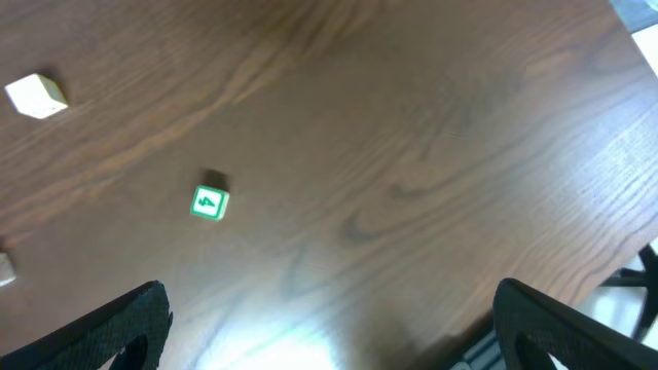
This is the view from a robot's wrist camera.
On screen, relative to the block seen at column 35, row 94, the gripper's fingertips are lower.
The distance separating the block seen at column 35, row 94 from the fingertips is 382 mm.
